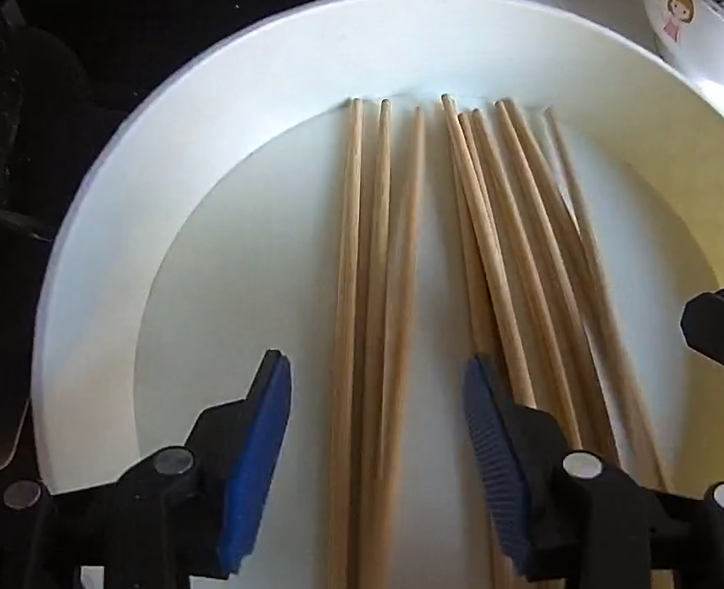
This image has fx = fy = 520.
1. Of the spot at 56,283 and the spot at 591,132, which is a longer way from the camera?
spot at 591,132
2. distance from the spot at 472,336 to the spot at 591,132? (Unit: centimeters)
12.5
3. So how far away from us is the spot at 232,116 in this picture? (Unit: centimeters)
19.2
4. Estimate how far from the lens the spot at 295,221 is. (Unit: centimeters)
20.6
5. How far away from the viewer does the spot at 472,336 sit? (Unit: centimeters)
19.4
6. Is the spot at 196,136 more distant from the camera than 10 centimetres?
Yep
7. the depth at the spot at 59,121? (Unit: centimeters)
19.1
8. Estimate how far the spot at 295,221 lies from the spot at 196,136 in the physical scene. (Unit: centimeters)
5.2
